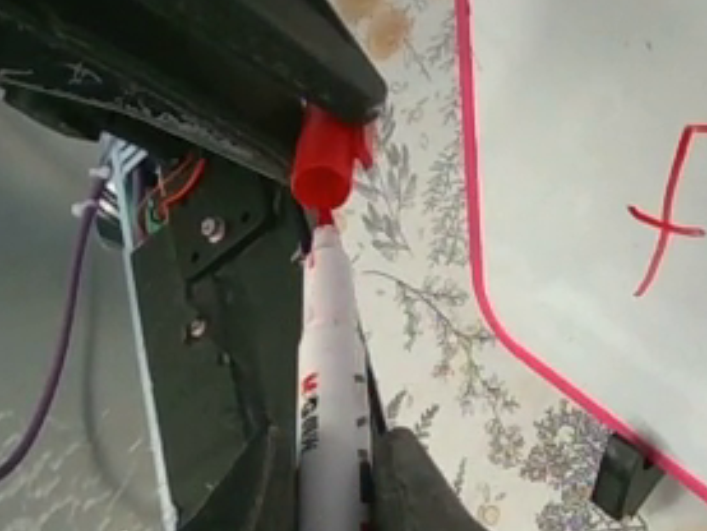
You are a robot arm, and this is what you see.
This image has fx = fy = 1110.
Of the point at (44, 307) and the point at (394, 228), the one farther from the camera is the point at (44, 307).
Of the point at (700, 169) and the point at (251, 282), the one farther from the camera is the point at (251, 282).
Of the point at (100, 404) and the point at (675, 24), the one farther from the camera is the point at (100, 404).
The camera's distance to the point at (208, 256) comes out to 23.8 inches.
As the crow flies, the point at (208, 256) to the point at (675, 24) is 14.1 inches.
